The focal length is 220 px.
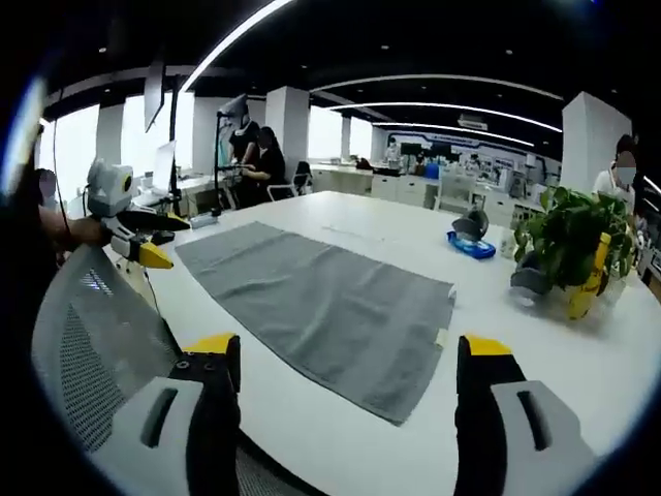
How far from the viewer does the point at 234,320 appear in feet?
1.01

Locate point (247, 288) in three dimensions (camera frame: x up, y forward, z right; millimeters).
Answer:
(-94, 394, -188)

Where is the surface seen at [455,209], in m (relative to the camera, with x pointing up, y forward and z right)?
(0.402, 2.484, 1.428)

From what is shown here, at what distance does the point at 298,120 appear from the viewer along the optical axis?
4.23 meters

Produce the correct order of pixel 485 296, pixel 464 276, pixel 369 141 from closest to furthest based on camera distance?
pixel 485 296
pixel 464 276
pixel 369 141

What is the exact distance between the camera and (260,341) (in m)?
0.28

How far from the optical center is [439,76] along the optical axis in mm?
2819

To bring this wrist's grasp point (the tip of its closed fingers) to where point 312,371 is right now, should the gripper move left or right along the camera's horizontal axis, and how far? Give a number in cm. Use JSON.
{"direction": "left", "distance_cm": 5.0}

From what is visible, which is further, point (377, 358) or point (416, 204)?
point (416, 204)

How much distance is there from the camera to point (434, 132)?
5.56m

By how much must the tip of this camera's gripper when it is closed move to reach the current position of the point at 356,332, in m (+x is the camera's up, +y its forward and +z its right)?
(-0.083, 0.183, 0.010)

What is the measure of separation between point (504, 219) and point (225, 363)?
2889 mm

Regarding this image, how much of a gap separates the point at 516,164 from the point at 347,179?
17.522ft

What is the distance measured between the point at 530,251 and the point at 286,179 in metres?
2.37

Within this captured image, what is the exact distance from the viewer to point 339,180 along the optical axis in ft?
11.22

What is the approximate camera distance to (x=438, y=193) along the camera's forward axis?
2683 mm

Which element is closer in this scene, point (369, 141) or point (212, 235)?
point (212, 235)

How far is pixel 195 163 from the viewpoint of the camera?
3721 mm

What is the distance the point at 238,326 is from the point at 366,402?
0.22 meters

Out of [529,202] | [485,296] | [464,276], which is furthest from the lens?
[529,202]

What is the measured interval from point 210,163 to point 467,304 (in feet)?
16.87

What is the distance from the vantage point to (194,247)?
0.55 metres

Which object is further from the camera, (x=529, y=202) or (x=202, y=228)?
(x=529, y=202)

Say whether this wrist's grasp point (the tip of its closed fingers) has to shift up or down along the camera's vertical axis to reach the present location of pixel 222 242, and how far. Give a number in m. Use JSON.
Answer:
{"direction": "up", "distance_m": 0.052}

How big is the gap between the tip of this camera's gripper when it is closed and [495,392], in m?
0.09

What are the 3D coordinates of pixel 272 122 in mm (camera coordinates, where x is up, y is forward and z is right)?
(2600, 4110, -1548)

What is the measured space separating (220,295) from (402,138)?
267.50 inches
